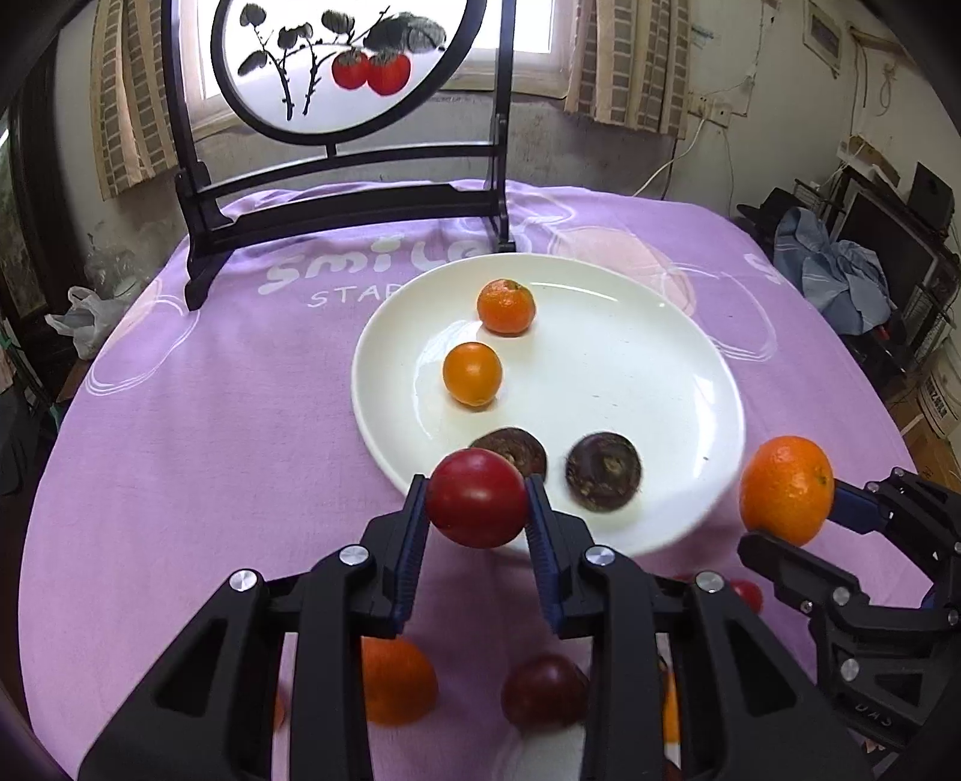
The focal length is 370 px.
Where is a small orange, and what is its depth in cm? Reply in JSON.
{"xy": [505, 304], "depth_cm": 25.3}
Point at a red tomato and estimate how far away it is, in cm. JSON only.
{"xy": [475, 500], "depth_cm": 10.2}
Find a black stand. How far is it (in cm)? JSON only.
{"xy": [215, 234], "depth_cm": 32.0}
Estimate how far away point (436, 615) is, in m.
0.153
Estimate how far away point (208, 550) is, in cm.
15.8
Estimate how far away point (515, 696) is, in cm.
10.9
